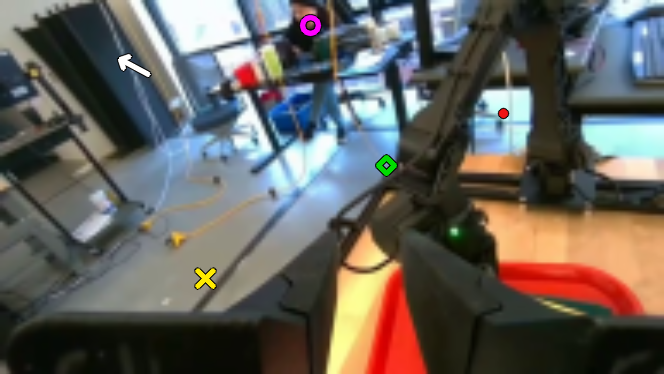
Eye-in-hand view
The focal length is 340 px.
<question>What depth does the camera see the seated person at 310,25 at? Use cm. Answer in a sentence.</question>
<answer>The estimated depth of the seated person at 310,25 from the camera is 266 cm.</answer>
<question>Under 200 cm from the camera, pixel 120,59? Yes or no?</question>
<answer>no</answer>
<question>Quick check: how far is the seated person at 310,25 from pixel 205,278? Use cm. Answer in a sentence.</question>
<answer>As the crow flies, the seated person at 310,25 to pixel 205,278 is 205 cm.</answer>
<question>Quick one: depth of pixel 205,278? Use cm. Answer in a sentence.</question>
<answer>Looking through the camera, pixel 205,278 is about 210 cm away.</answer>
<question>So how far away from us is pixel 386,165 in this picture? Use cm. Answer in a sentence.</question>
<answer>Relative to the camera, pixel 386,165 sits at a depth of 258 cm.</answer>
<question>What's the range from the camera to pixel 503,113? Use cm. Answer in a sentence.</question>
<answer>From the lens, pixel 503,113 is about 251 cm away.</answer>
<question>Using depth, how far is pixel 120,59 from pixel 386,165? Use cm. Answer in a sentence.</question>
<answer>The distance from pixel 120,59 to pixel 386,165 is 366 cm.</answer>
